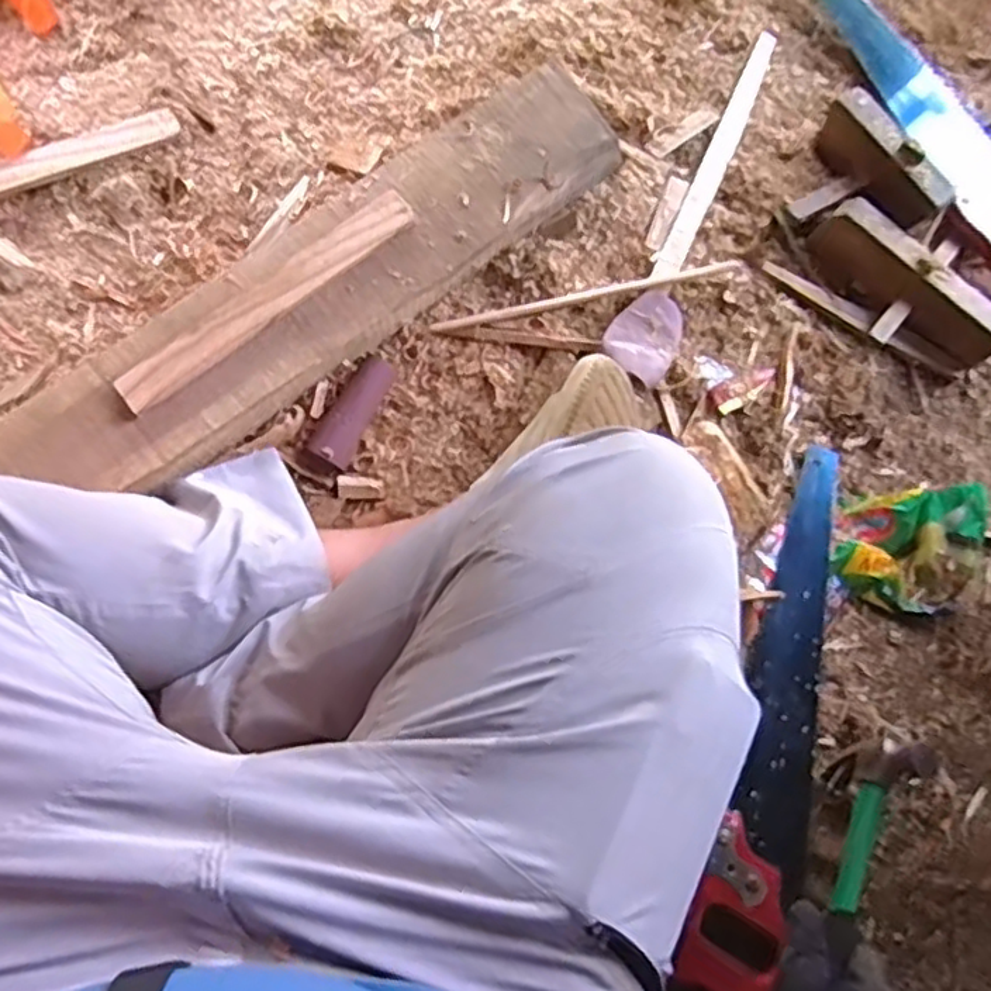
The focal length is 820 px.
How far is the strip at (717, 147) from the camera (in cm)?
81.2
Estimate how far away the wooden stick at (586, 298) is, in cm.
77.5
